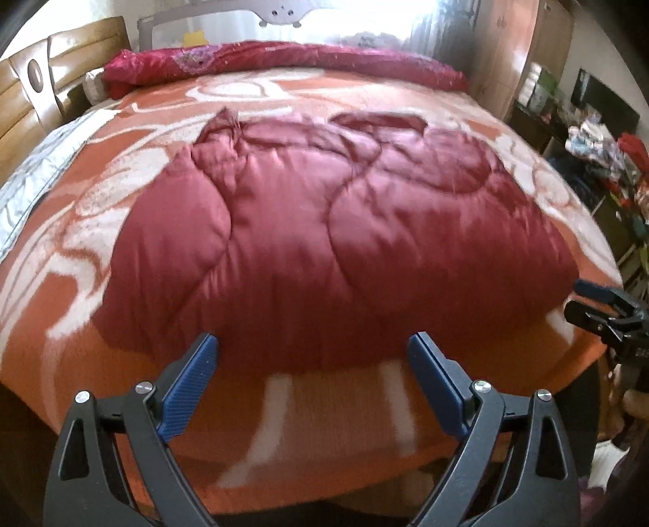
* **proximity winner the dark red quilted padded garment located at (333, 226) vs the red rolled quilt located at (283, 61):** The dark red quilted padded garment.
